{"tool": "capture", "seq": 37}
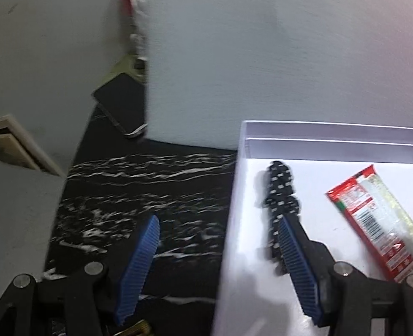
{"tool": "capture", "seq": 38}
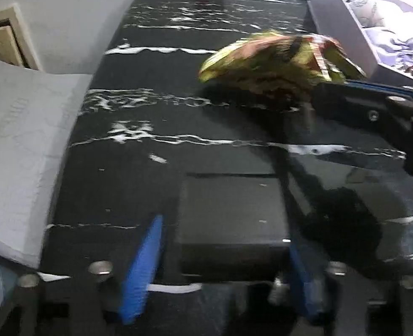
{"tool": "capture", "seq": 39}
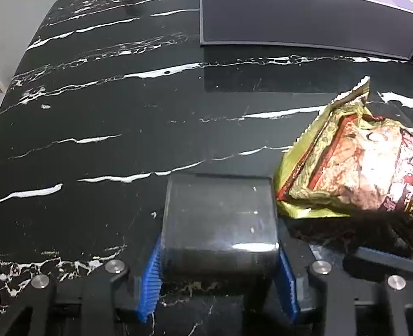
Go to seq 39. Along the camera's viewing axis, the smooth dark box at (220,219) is 9.7 centimeters out.
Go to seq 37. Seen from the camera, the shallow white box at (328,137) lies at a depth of 22.0 centimeters.
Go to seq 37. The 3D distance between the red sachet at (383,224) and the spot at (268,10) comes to 21.7 centimeters.
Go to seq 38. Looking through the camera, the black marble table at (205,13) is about 24.5 centimeters away.
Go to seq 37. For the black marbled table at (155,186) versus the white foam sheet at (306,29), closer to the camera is the white foam sheet.
